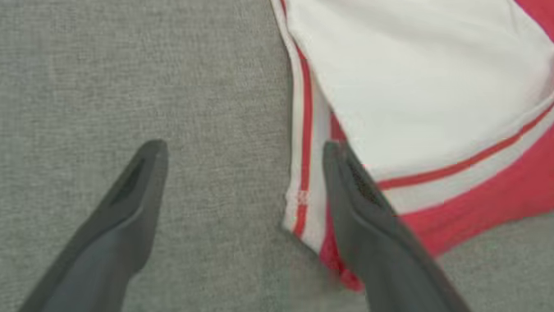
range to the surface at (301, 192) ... 159 millimetres.
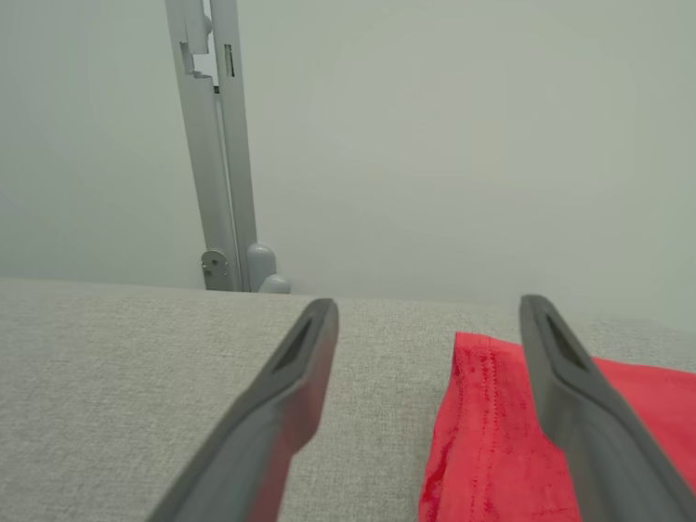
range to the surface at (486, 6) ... 508 millimetres.
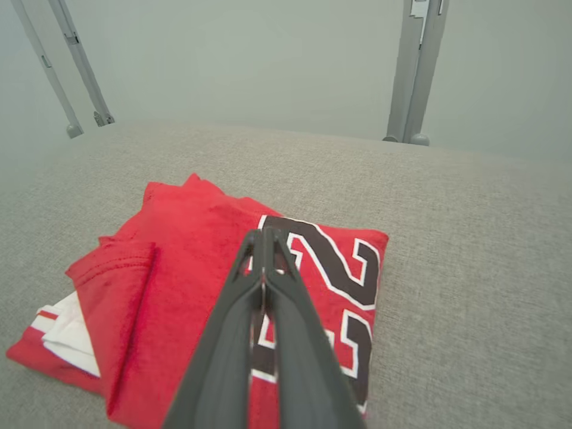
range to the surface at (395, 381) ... 160 millimetres.
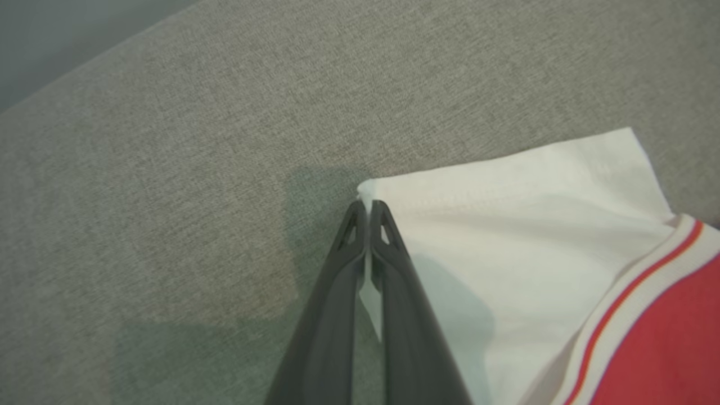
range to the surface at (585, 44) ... 126 millimetres.
